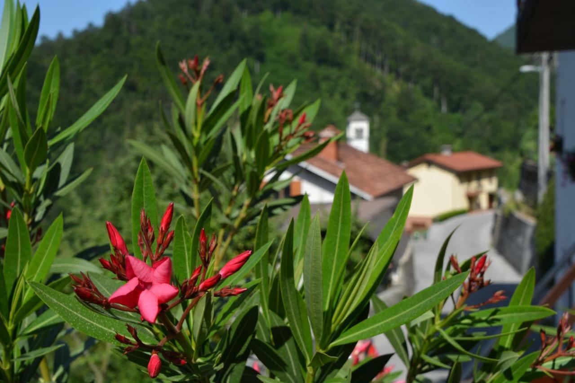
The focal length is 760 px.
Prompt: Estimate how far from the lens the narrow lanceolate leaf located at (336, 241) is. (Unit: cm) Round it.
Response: It's 70 cm away.

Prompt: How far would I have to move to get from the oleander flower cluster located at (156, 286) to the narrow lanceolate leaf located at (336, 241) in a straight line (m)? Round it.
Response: approx 0.17 m

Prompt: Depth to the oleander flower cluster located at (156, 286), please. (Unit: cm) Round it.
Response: That's 68 cm.

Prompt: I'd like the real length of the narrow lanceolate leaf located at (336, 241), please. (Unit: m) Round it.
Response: My estimate is 0.13 m.

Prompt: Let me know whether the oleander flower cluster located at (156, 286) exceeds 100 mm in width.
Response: Yes.

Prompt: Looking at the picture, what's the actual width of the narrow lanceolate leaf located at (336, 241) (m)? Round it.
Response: 0.02 m, roughly.

